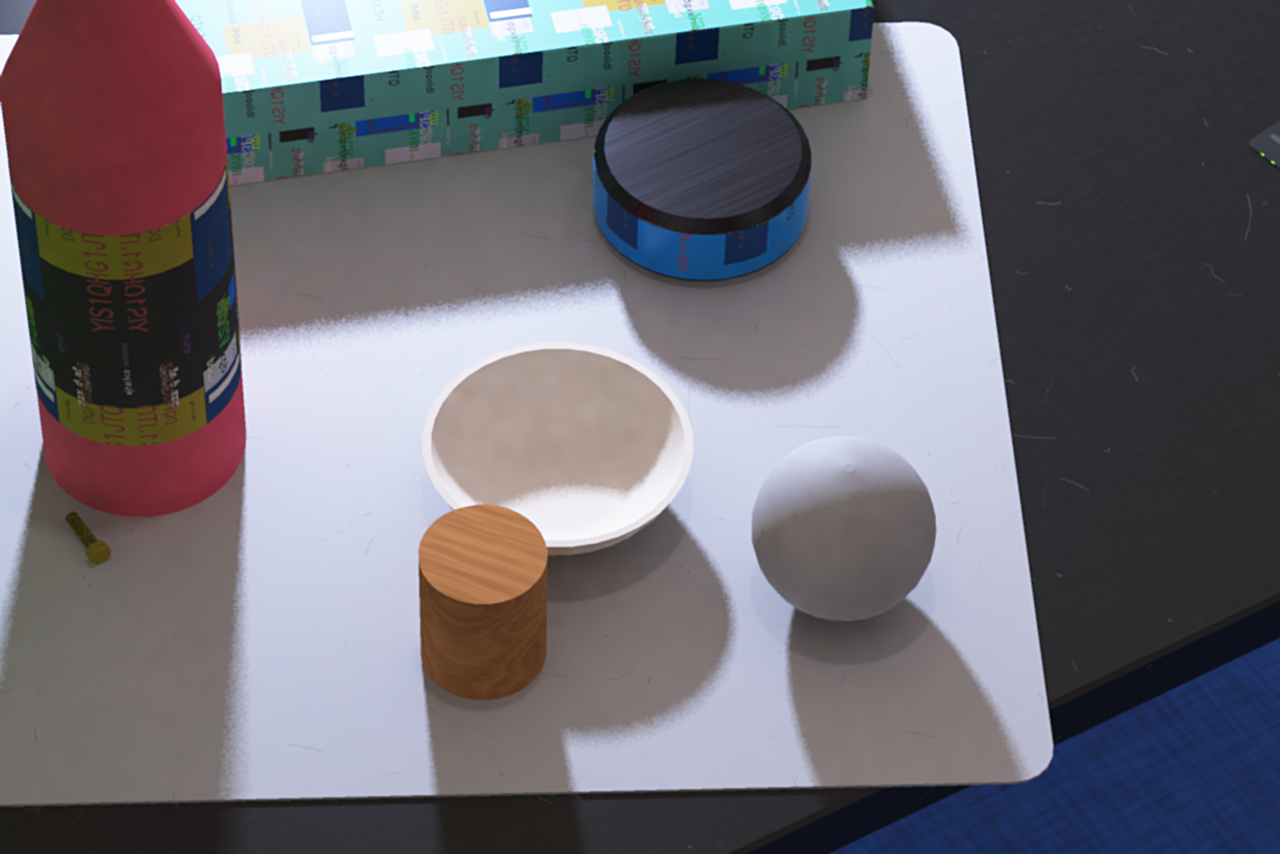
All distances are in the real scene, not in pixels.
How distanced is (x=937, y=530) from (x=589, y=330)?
0.533ft

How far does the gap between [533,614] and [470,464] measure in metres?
0.102

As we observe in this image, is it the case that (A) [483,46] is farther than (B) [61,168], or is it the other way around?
(A) [483,46]

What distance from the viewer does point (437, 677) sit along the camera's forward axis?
152.4 centimetres

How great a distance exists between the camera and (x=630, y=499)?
5.182ft

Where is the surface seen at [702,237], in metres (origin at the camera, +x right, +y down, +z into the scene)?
(0.024, -0.073, 1.637)

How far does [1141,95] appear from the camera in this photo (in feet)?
5.698

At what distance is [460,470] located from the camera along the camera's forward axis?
5.178 ft

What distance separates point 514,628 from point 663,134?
0.255 meters

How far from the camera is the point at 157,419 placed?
5.040 feet

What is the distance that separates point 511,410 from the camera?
1599 mm

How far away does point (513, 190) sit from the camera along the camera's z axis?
1.691 m

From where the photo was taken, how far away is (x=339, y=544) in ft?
5.147

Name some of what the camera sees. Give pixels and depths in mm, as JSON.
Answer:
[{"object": "bowl", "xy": [561, 442], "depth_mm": 1599}, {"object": "can", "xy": [701, 179], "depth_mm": 1648}]

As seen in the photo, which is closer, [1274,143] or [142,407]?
[142,407]

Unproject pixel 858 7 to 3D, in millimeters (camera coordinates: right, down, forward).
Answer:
(87, -166, 1691)

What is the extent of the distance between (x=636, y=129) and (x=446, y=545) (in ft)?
0.784

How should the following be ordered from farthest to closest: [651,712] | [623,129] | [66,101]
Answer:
1. [623,129]
2. [651,712]
3. [66,101]
